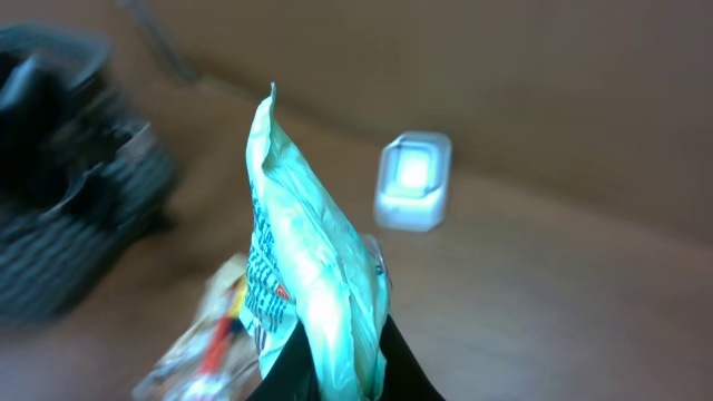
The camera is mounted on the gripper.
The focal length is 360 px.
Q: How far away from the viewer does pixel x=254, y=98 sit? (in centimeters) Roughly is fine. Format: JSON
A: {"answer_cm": 83}
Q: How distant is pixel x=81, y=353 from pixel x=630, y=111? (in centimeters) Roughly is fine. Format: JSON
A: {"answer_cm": 84}
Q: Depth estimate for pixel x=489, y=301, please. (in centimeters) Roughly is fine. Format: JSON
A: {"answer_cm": 50}
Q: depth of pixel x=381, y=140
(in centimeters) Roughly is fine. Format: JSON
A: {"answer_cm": 69}
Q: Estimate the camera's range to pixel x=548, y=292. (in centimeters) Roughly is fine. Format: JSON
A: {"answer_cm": 49}
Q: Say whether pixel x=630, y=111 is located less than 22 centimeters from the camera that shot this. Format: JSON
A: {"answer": false}
